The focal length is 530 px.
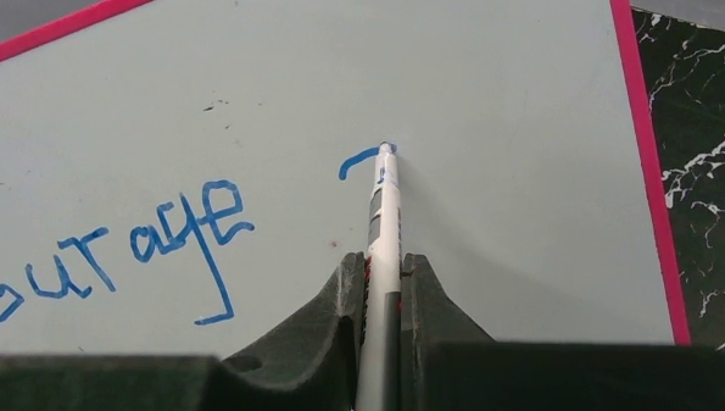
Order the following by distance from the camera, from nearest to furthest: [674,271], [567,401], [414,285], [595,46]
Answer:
[567,401] < [414,285] < [595,46] < [674,271]

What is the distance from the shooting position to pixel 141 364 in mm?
36

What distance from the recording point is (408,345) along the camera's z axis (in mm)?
85

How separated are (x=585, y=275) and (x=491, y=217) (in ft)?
0.14

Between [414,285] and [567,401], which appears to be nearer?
[567,401]

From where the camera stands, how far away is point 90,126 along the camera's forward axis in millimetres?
216

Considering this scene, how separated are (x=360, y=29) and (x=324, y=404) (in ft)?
0.46

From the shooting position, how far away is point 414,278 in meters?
0.12

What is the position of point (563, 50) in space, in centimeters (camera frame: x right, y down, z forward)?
(6.8, -5.2, 17.1)

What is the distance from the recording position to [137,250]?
0.23 meters

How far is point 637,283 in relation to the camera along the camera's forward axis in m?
0.20

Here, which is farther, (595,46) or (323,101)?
(323,101)

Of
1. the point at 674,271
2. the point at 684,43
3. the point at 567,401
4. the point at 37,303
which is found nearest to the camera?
the point at 567,401

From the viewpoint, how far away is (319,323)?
0.307ft

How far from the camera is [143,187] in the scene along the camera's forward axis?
0.22 metres

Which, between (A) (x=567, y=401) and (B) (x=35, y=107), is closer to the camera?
(A) (x=567, y=401)

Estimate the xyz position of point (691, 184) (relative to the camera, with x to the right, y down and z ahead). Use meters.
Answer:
(0.216, -0.014, 0.326)

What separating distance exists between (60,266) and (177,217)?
0.06 m

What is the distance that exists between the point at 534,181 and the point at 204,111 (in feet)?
0.41

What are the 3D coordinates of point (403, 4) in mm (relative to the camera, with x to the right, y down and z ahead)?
(14, -68, 177)

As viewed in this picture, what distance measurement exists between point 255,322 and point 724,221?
11.19 inches

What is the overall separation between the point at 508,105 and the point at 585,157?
3.4cm

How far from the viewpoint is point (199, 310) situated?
0.24m
